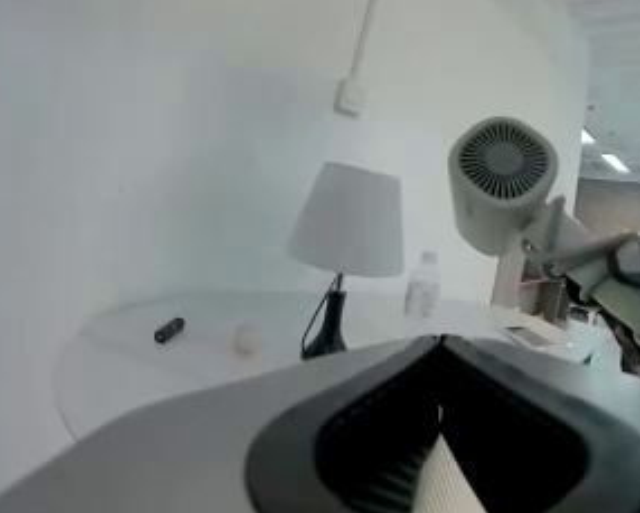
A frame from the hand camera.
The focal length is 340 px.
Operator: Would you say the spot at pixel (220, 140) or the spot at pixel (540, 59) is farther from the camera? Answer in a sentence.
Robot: Between the spot at pixel (540, 59) and the spot at pixel (220, 140), the one that lies farther from the camera is the spot at pixel (540, 59).
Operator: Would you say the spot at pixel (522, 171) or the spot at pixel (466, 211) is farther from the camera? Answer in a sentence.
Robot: Between the spot at pixel (466, 211) and the spot at pixel (522, 171), the one that lies farther from the camera is the spot at pixel (466, 211).
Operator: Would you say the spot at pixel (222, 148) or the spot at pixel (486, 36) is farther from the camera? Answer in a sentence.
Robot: Between the spot at pixel (486, 36) and the spot at pixel (222, 148), the one that lies farther from the camera is the spot at pixel (486, 36).
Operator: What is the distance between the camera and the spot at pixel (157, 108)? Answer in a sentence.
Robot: The camera sees the spot at pixel (157, 108) at a depth of 74.5cm.
